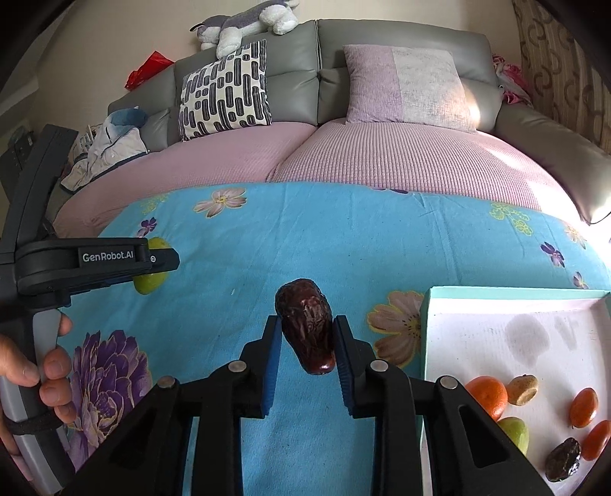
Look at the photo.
The spot at <289, 443> is at a depth of one hundred seventeen millimetres.
From the look of it, the spot at <382, 337> is one hundred sixty-five millimetres from the camera.
The spot at <330, 297> lies at roughly one hundred ninety-seven millimetres from the camera.
The scene depth at the spot at <132, 204> is four hundred four millimetres.
The spot at <305, 223> lies at roughly two hundred sixty-nine millimetres from the camera.
Along the camera's viewing axis, the spot at <148, 108> is eight hundred ninety-one millimetres out.
The spot at <498, 313> has a depth from the camera of one hundred forty-seven millimetres.
